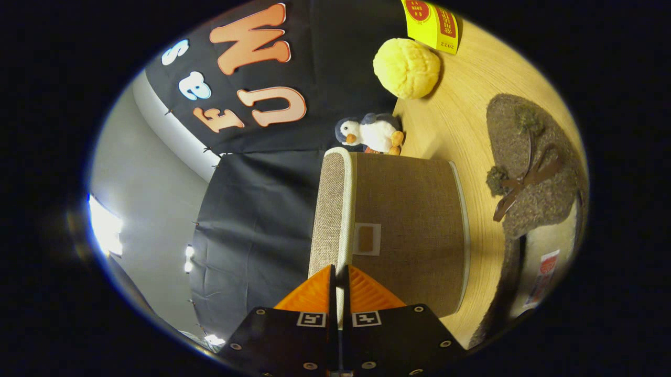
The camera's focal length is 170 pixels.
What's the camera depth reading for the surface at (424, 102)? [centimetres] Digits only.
31.8
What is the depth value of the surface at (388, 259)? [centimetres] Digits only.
16.7
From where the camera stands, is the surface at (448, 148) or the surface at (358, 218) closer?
surface at (358, 218)
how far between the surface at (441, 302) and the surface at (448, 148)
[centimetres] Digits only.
27.5
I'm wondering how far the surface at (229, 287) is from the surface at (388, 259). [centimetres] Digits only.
127.8
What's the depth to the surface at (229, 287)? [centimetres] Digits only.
85.4
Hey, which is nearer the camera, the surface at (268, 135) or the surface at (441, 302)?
surface at (441, 302)
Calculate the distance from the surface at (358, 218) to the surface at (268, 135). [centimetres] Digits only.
101.0
